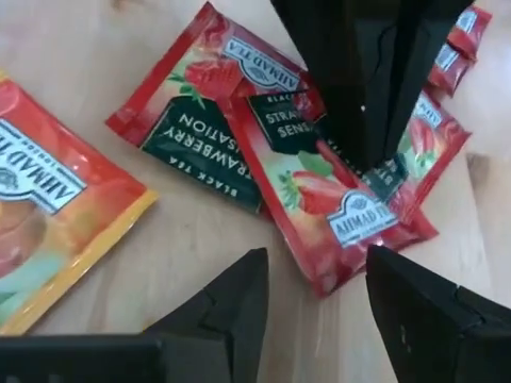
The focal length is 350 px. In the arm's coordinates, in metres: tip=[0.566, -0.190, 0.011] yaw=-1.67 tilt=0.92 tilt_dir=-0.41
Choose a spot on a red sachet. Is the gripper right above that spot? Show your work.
Red sachet: at (348, 213)
Going straight down, the gripper lands at: (313, 255)
Gap right in the image ≈ 0.014 m
Gap up in the image ≈ 0.017 m
Image right, in the arm's axes = (cos(yaw), sin(yaw)) = (cos(-1.67), sin(-1.67)) = (-0.099, -0.995)
Image up, in the arm's axes = (-sin(yaw), cos(yaw)) = (0.995, -0.099)
Move = gap right × image right + gap up × image up = 0.014 × (-0.099, -0.995) + 0.017 × (0.995, -0.099) = (0.016, -0.016) m
Target = tip + move = (0.566, -0.190) + (0.016, -0.016) = (0.582, -0.206) m
Length of the move = √(0.016² + (-0.016)²) = 0.023 m
Lined up (within 0.02 m)? 0.023 ≥ 0.02, so no
